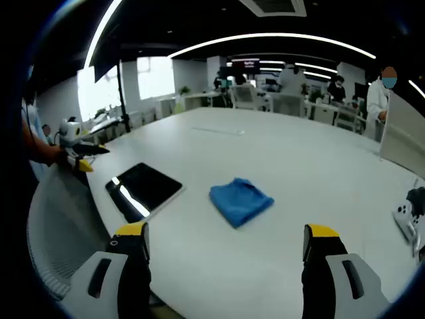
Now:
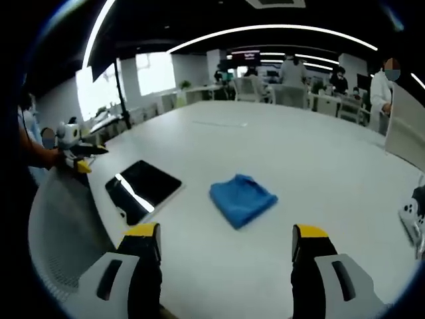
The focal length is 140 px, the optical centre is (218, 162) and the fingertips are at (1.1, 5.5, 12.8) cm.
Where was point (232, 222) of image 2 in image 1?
[230, 222]
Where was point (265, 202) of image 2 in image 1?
[261, 204]
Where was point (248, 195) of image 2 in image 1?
[246, 197]
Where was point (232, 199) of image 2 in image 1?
[231, 200]
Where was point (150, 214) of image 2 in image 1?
[150, 215]
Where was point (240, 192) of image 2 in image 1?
[238, 194]
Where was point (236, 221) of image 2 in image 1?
[235, 221]
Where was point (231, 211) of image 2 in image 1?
[230, 212]
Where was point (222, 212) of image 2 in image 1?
[221, 213]
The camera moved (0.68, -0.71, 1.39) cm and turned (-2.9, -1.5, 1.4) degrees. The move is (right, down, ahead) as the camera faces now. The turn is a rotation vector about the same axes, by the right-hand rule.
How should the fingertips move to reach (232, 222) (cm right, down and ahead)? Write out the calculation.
In image 1: (230, 222)
Lens distortion: small
With the camera's turn undone = (230, 222) rotated by (2.9, 1.5, -1.4) degrees = (235, 214)
Shift in y = 214 - 222 = -8 px, too small to triangulate
Estimated depth: about 20.8 cm
Right of the camera: about 2.1 cm
Down from the camera: about 9.6 cm
From the fingertips = (right, down, depth) - fingertips = (2.1, 9.6, 20.8) - (1.1, 5.5, 12.8) = (1.0, 4.1, 8.0) cm
Between the fingers? no
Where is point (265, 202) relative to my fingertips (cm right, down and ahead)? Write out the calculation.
In image 1: (261, 204)
Lens distortion: small
With the camera's turn undone = (261, 204) rotated by (2.9, 1.5, -1.4) degrees = (265, 196)
Shift in y = 196 - 202 = -6 px, too small to triangulate
Estimated depth: about 22.6 cm
Right of the camera: about 8.1 cm
Down from the camera: about 6.9 cm
From the fingertips = (right, down, depth) - fingertips = (8.1, 6.9, 22.6) - (1.1, 5.5, 12.8) = (7.0, 1.4, 9.8) cm
Between the fingers? no
